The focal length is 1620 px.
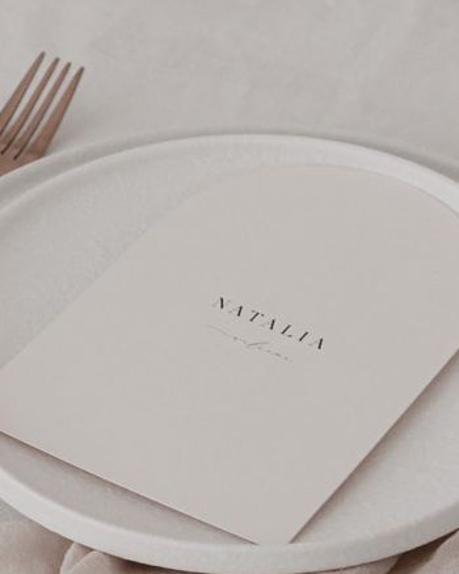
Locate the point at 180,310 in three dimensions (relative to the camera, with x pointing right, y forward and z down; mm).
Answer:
(-23, 751, 11)

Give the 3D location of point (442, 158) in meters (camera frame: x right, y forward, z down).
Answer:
(0.11, 0.86, -0.07)

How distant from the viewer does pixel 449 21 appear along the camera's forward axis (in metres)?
1.04

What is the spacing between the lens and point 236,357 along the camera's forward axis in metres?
0.72

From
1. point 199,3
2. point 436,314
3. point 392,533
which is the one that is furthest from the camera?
point 199,3

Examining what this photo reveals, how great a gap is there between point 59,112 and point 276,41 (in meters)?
0.16

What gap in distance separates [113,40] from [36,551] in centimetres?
46

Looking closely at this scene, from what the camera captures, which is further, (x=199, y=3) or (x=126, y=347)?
(x=199, y=3)

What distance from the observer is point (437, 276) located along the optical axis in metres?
0.77

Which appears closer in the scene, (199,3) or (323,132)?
(323,132)

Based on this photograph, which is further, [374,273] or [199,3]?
[199,3]

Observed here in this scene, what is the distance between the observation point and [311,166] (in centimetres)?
83

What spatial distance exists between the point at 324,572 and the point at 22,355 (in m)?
0.18

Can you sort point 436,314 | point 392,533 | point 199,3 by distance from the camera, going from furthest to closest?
1. point 199,3
2. point 436,314
3. point 392,533

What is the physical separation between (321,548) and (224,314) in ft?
0.51

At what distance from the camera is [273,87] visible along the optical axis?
988mm

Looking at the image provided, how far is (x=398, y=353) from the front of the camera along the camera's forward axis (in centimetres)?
72

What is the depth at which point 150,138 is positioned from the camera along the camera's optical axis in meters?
0.87

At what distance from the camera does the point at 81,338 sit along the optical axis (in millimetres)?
736

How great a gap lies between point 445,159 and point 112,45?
0.88ft

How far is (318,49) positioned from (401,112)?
0.08 m

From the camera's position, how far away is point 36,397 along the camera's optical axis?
0.71 meters

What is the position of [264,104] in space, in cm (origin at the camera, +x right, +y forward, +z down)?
(2, 97, -11)
